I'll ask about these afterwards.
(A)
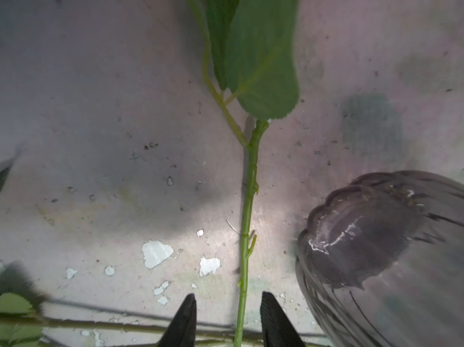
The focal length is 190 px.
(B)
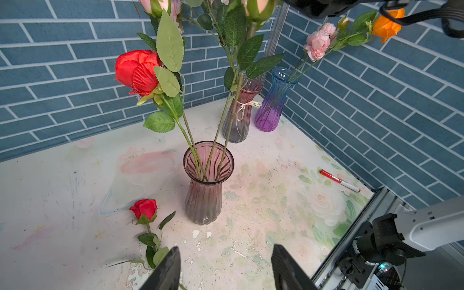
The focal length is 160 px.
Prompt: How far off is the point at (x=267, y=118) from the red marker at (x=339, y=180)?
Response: 13.9in.

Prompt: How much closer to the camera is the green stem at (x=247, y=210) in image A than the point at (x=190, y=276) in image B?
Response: 10.3in.

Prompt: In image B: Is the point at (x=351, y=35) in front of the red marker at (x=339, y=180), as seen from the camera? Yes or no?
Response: Yes.

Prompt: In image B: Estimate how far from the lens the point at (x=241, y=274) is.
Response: 15.7in.

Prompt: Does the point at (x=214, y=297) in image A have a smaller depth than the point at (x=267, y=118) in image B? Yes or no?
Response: Yes.

